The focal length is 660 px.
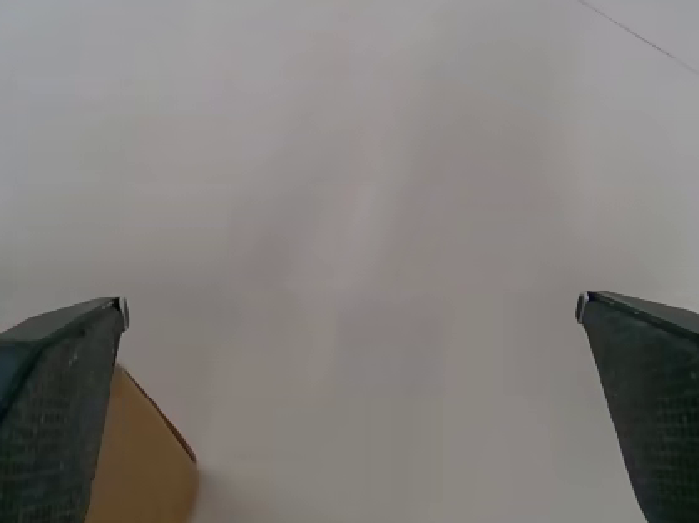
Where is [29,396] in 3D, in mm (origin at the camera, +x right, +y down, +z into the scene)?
(-33, 14, 67)

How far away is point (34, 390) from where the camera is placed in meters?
0.069

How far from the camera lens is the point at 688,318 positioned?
82 millimetres

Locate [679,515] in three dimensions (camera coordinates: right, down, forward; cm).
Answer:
(3.8, 2.9, 7.6)

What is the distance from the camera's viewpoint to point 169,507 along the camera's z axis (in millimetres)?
161

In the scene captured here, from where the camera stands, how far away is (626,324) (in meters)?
0.091

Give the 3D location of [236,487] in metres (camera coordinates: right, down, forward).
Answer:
(-0.030, 0.060, 0.174)

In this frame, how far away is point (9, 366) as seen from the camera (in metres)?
0.069

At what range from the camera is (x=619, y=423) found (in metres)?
0.093

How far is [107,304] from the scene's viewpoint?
0.318 feet

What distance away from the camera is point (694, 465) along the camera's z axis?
74mm

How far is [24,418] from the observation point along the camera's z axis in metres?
0.066
